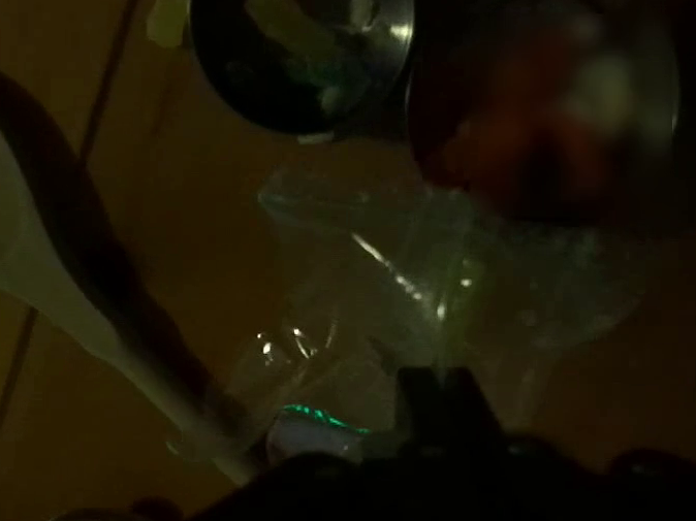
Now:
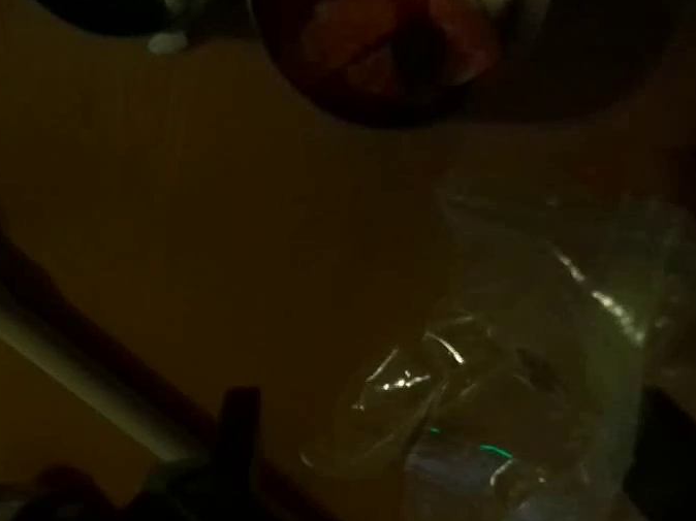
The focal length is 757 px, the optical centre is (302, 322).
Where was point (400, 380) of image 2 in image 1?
hidden
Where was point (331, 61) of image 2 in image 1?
[467, 172]
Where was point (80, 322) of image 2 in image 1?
[196, 369]
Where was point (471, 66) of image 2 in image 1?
[585, 187]
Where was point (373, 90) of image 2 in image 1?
[499, 200]
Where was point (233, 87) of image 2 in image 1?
[367, 179]
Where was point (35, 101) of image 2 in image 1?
[190, 173]
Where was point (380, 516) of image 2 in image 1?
out of view
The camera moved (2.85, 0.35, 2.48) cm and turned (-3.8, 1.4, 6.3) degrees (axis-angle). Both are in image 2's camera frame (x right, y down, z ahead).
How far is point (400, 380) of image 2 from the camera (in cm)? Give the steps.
Same point in image 1: hidden, so can't triangulate
Depth by eye ≈ 24.5 cm
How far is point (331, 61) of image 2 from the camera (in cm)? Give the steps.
Same point in image 1: (467, 172)
Lens distortion: small
With the camera's turn undone = (467, 172) rotated by (3.8, -1.4, -6.3) degrees = (430, 103)
Disparity in x = 430 - 331 = 99 px
Pixels from centre = 430 - 302 = 128 px
Depth = (focal length * move right - pixels from centre * move ahead) / disparity = (757 * 2.85 - 128 * 2.48) / 99 = (2157.45 - 317.44) / 99 = 1840.01 / 99 = 18.6 cm
